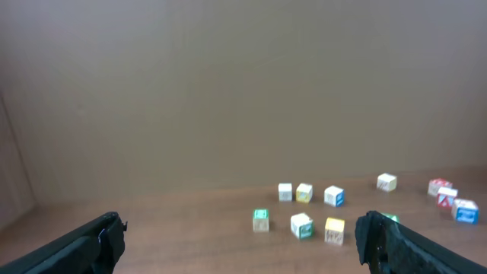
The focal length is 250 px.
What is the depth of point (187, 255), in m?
0.434
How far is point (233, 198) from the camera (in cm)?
61.6
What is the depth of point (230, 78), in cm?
59.2
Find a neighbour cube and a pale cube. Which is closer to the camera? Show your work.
Neighbour cube: at (335, 224), depth ≈ 43.9 cm
Pale cube: at (333, 195), depth ≈ 54.1 cm
Comparison: 43.9 < 54.1
Closer: neighbour cube
